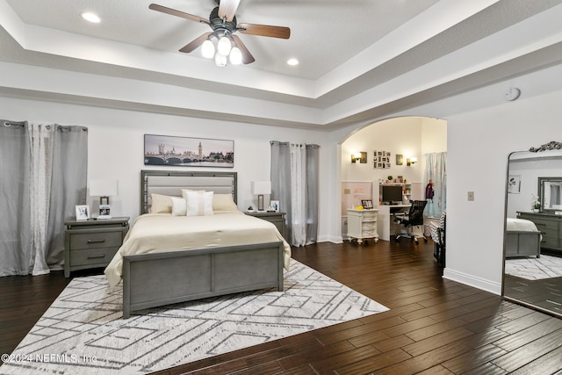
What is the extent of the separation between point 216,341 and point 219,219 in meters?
1.72

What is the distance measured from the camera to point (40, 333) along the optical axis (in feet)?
7.72

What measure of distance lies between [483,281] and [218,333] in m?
3.23

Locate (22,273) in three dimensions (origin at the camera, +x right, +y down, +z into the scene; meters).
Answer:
(-3.64, 1.21, 3.89)

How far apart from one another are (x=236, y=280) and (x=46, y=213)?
318 centimetres

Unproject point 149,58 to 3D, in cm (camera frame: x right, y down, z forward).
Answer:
(-180, -177, 378)

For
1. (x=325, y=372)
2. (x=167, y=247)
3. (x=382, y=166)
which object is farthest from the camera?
(x=382, y=166)

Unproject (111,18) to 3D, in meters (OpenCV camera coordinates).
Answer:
(-1.90, -1.89, 3.09)

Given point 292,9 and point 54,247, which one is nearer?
point 292,9

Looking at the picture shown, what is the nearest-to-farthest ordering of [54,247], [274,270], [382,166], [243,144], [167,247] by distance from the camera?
[167,247] → [274,270] → [54,247] → [243,144] → [382,166]

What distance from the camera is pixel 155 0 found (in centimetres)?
281

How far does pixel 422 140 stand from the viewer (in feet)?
25.6

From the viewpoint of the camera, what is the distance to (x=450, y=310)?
2836 millimetres

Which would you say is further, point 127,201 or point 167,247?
point 127,201

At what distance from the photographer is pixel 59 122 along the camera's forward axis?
4.21m

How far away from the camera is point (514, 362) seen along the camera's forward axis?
6.57ft

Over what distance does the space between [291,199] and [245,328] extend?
11.6 ft

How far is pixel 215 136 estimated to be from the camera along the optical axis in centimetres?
521

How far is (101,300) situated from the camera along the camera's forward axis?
304 cm

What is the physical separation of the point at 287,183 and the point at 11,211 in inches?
172

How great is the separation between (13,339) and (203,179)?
10.4 feet

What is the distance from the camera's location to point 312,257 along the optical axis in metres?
4.90

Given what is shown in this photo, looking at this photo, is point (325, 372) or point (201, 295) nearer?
point (325, 372)
